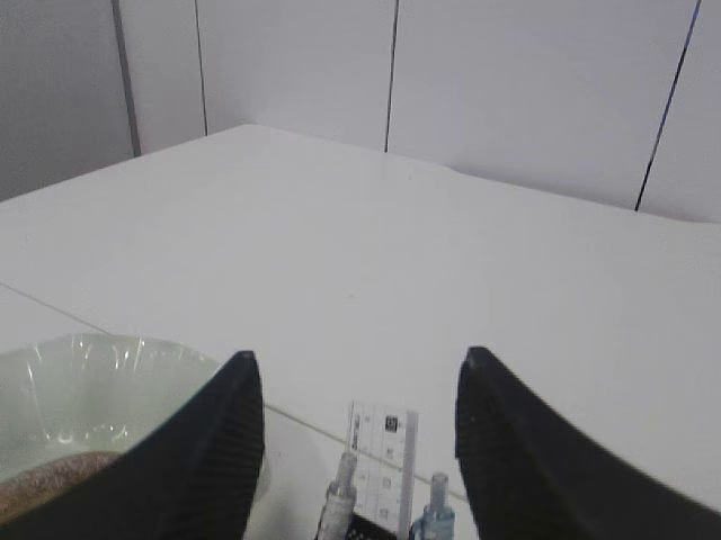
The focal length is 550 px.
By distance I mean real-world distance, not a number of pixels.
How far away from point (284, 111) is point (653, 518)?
1020 mm

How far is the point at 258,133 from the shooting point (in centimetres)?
102.4

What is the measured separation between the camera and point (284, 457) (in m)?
0.369

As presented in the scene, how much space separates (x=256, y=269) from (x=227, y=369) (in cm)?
48.6

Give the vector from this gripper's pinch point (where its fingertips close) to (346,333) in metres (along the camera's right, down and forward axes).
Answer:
(-0.013, 0.051, 0.372)

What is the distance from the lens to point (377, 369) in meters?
0.453

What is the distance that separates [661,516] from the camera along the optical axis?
6.2cm

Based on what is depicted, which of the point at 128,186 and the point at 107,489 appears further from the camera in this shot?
the point at 128,186

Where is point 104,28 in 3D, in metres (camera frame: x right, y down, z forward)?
(-0.502, -0.428, 1.084)

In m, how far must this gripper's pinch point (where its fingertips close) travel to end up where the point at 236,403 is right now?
0.034

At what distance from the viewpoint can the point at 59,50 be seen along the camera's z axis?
3.332ft

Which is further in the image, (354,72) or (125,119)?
(125,119)

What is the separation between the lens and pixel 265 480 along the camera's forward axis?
1.155ft

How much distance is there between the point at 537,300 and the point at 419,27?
1.606ft

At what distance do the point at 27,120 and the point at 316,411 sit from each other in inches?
35.12

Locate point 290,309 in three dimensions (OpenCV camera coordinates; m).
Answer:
(-0.068, 0.058, 0.520)

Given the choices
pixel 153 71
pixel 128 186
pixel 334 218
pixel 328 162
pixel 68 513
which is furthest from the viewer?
pixel 153 71

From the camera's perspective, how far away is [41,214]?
2.220ft

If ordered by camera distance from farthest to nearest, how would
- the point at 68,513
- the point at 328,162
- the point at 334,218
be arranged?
the point at 328,162, the point at 334,218, the point at 68,513

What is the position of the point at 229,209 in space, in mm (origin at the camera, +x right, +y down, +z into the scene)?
(-173, -50, 717)

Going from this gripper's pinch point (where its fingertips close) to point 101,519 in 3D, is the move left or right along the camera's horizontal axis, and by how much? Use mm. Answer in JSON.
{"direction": "left", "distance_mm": 28}

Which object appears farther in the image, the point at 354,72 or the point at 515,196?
the point at 354,72

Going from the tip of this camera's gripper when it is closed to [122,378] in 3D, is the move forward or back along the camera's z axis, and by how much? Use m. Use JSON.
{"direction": "forward", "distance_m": 0.254}

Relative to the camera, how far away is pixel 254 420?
107 millimetres

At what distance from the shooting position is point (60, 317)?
0.492 meters

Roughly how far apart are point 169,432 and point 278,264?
0.515m

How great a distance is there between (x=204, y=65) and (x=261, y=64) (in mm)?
138
